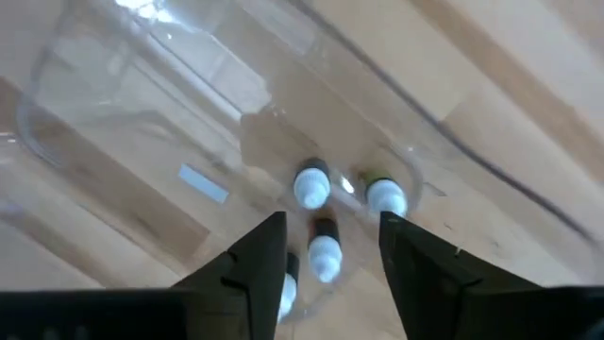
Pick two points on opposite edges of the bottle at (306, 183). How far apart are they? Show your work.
Actual size ≈ 1.8 cm
Edges: (293, 183), (329, 183)
Apparent size = 329 - 293 = 36 px
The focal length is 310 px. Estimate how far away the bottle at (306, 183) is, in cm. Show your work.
Distance from the camera = focal length * actual size / apparent size = 310 * 1.8 / 36 = 15.5 cm
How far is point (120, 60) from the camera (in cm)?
17.5
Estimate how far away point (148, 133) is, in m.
0.185
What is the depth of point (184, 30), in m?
0.169
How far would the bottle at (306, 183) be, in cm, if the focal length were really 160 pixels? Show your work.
Distance from the camera = focal length * actual size / apparent size = 160 * 1.8 / 36 = 8.0 cm
